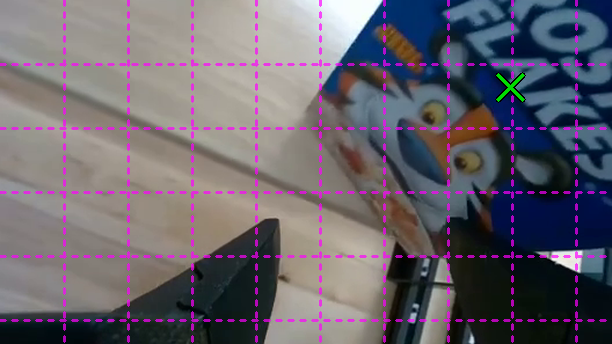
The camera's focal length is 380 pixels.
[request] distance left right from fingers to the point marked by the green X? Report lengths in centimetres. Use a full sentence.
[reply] The side-to-side move that centers the gripper on the point marked by the green X is 2.4 centimeters right.
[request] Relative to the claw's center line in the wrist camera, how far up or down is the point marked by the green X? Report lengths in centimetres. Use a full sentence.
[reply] The tool-frame vertical offset from the gripper line to the point marked by the green X comes out to 4.5 centimeters up.
